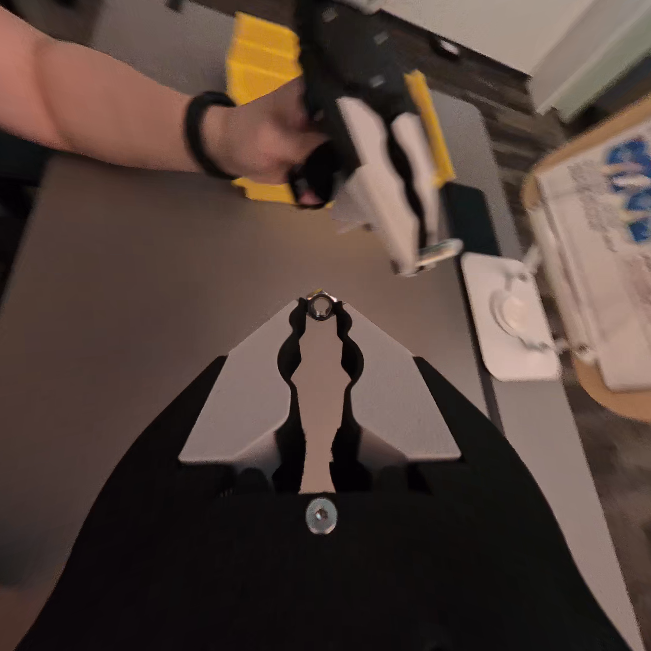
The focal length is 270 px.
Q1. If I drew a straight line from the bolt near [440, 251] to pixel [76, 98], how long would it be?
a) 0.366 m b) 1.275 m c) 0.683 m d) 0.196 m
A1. a

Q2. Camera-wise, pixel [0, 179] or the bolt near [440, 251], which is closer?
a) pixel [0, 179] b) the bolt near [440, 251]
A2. b

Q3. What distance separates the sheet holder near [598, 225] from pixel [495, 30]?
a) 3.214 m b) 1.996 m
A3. a

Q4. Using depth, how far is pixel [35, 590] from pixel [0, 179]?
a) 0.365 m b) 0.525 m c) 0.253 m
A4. b

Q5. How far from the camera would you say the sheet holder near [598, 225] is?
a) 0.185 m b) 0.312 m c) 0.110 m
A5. b

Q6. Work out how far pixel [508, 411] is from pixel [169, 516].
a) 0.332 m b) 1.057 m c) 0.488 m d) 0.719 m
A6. c

